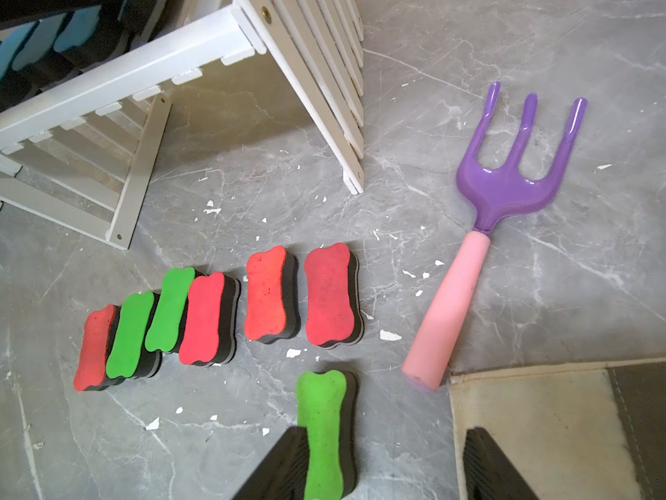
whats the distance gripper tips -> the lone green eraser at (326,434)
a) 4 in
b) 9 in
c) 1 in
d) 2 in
a
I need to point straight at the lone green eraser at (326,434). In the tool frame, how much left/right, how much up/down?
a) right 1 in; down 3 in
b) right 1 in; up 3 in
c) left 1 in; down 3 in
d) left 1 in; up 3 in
c
